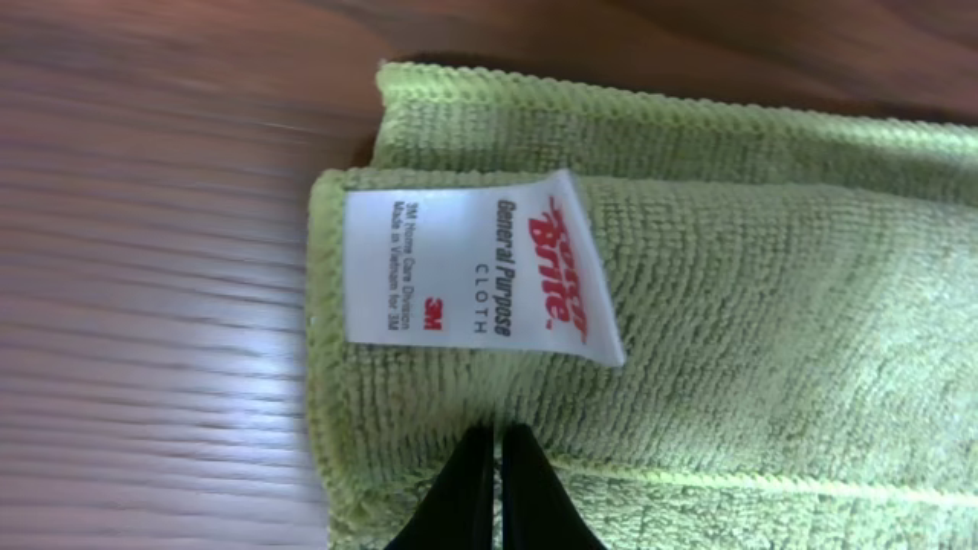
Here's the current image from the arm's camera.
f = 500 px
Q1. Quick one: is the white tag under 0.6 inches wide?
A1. No.

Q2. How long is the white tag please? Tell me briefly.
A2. Roughly 1.6 inches at its longest.

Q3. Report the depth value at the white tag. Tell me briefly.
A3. Roughly 3.2 inches from the viewpoint.

